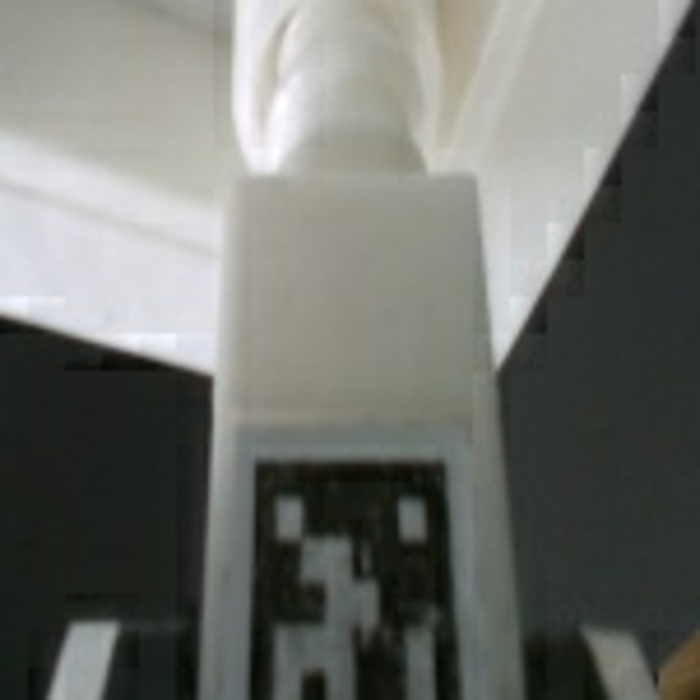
Point (104, 400) is at a depth of 19 centimeters.
In this image, the depth of point (609, 363) is roughly 20 centimeters.
Point (16, 132) lies at a distance from point (368, 25) of about 6 centimeters.
Checking point (71, 44) against point (368, 25), the one with less depth is point (368, 25).
Relative to the camera, point (391, 229) sits at a depth of 8 centimeters.
